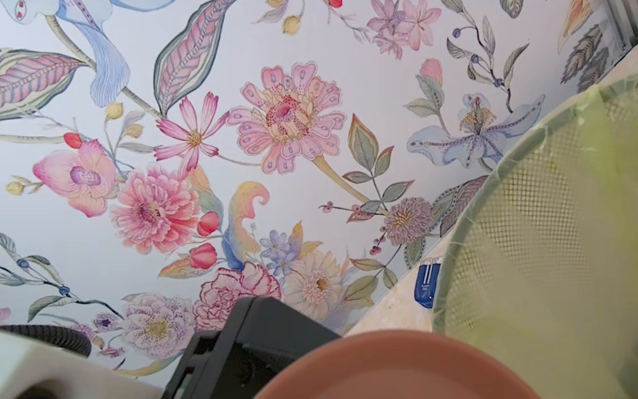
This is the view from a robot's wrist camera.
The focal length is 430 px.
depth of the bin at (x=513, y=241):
24.0 centimetres
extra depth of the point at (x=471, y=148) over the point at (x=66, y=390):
56.1 centimetres
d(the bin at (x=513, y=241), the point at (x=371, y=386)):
18.6 centimetres
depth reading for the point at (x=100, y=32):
54.0 centimetres
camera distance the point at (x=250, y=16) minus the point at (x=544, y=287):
30.7 centimetres
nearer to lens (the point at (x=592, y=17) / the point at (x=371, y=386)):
The point at (x=371, y=386)
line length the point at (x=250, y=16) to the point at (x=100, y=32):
16.1 centimetres
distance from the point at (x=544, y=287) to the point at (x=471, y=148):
45.5 centimetres
